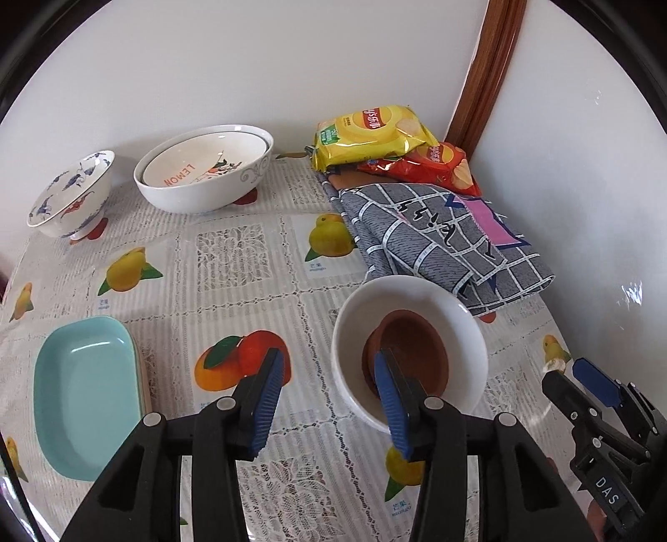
Query: Say the depth of the surface at [136, 394].
Result: 5.3 inches
Query: Need the farther of the surface at [460, 341] and the surface at [377, 87] from the camera.
Result: The surface at [377, 87]
Query: How much farther from the viewer is the surface at [345, 128] than the surface at [342, 344]?
Result: 6.6 inches
Query: What's the range from the camera to the surface at [276, 281]?
Result: 10.0 inches
